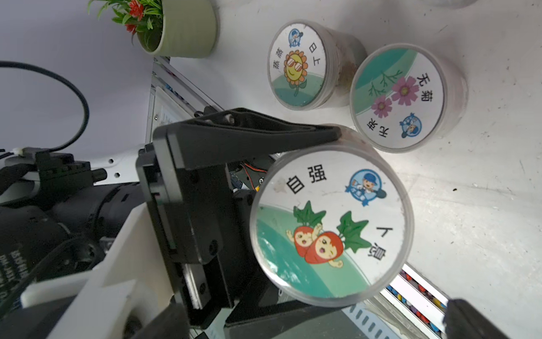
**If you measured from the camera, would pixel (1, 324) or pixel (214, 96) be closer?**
pixel (1, 324)

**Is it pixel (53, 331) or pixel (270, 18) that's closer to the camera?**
pixel (53, 331)

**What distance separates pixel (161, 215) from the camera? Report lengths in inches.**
6.3 inches

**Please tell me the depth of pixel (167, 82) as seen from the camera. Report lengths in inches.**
25.4 inches

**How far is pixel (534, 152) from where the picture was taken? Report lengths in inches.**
8.6 inches

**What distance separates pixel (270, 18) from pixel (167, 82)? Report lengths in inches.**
12.9 inches

